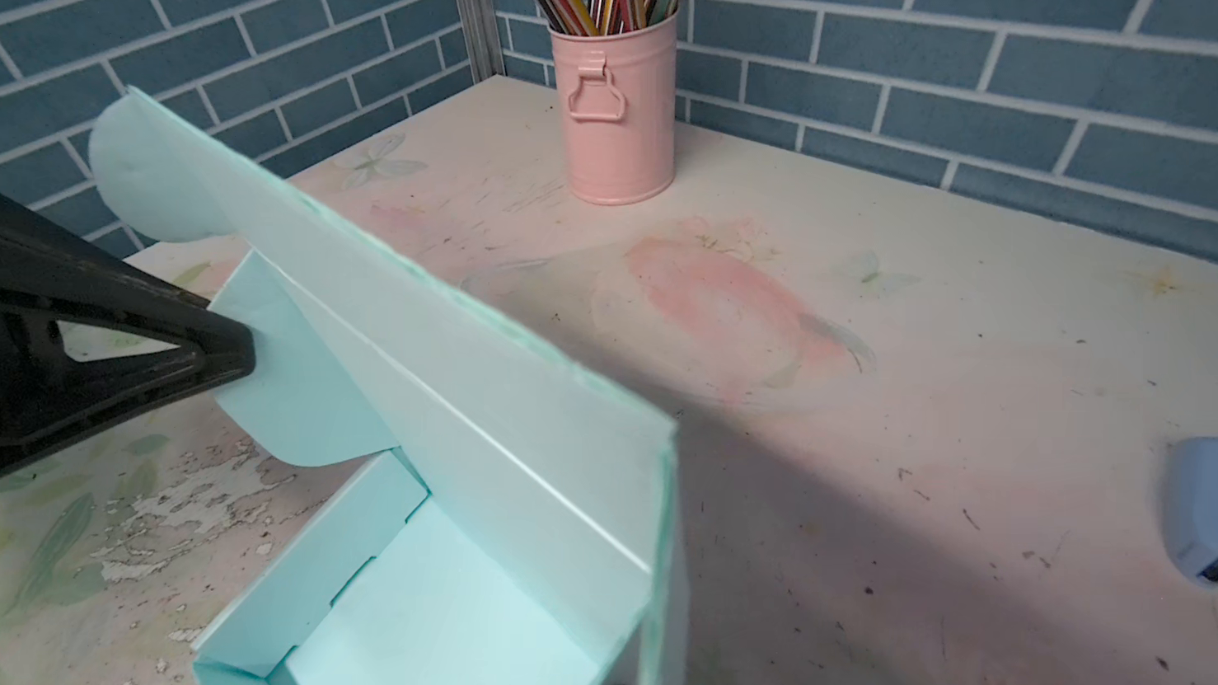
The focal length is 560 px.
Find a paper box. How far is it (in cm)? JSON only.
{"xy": [434, 633], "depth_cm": 23.9}
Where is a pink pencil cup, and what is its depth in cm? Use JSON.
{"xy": [616, 73], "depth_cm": 39.3}
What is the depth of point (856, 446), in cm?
28.1
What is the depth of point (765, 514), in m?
0.263
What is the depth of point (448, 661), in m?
0.232
